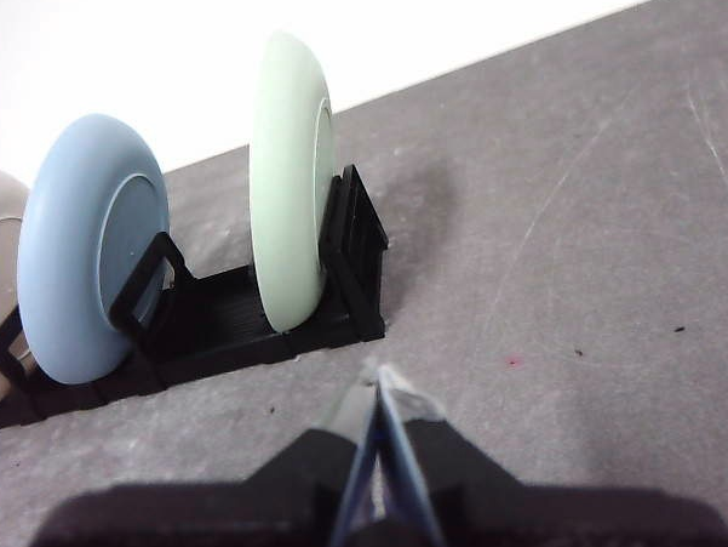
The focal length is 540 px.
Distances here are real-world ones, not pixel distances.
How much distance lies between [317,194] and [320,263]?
0.146 ft

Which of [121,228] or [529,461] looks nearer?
[529,461]

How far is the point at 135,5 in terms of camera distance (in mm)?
709

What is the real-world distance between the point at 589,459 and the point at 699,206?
0.20m

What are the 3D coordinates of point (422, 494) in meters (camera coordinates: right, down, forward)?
(0.008, 0.031, 0.078)

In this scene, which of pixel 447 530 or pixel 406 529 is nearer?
pixel 447 530

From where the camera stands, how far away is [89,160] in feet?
1.14

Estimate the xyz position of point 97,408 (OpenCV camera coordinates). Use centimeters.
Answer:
(-21.0, 10.6, 44.0)

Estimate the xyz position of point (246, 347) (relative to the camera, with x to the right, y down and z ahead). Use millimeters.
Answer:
(-85, 53, 397)

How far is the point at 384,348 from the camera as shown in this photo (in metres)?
0.37

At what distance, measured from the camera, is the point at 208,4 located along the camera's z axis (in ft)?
2.31

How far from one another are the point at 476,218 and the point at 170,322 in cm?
26.6

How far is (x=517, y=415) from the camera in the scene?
0.29 metres

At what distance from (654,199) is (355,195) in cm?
21.1

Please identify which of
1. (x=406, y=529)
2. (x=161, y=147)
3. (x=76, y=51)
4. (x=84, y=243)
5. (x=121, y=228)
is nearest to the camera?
(x=406, y=529)

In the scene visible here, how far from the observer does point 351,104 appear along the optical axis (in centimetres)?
77.3

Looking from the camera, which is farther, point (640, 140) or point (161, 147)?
point (161, 147)

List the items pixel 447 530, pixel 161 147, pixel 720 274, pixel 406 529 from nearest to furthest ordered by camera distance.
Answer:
1. pixel 447 530
2. pixel 406 529
3. pixel 720 274
4. pixel 161 147

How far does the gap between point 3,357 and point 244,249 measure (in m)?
0.22

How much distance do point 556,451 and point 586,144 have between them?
0.29 meters

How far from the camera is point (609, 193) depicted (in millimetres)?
401

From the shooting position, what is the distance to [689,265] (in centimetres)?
32.2

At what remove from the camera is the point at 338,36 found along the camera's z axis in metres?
0.72
